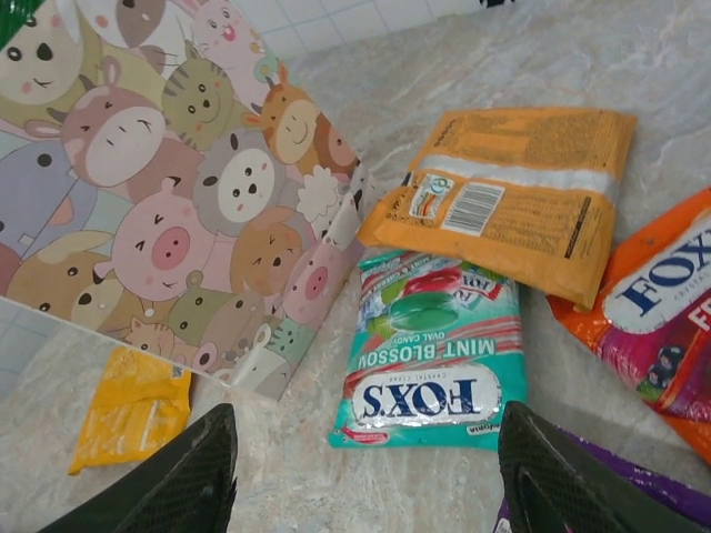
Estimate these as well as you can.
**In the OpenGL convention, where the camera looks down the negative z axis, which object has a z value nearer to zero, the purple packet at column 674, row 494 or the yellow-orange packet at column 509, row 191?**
The purple packet.

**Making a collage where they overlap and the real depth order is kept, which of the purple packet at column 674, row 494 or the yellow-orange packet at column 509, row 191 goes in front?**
The purple packet.

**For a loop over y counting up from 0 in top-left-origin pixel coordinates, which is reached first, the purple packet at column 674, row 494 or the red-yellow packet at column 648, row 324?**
The red-yellow packet.

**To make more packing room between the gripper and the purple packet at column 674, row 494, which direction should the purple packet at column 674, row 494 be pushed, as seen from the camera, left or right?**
Right.

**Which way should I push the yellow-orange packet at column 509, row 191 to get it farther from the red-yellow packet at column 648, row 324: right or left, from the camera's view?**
Left.

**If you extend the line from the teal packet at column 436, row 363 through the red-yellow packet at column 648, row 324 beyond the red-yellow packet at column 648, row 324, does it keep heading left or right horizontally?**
Right.

